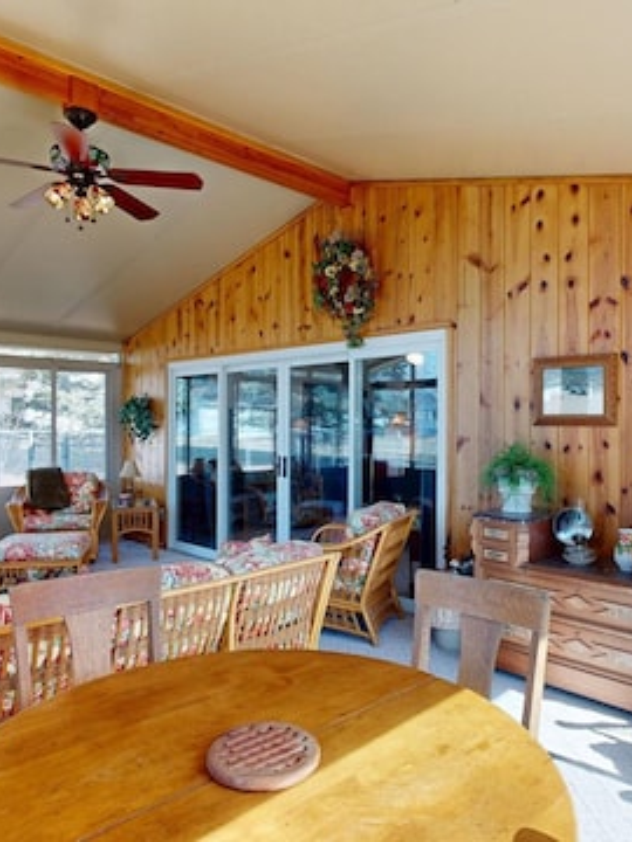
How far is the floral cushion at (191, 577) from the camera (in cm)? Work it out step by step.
Edges: (161, 584), (227, 570)
Physical span ≈ 26.4 cm
Apparent span = √((227 - 161)² + (584 - 570)²) = 67 px
Focal length ≈ 640 px
Depth = focal length × physical span / apparent span = 640 × 26.4 / 67 = 252.2 cm
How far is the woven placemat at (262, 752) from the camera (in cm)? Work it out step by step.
Edges: (205, 756), (320, 756)
Physical span ≈ 22.2 cm
Apparent span = 320 - 205 = 115 px
Depth = focal length × physical span / apparent span = 640 × 22.2 / 115 = 123.5 cm
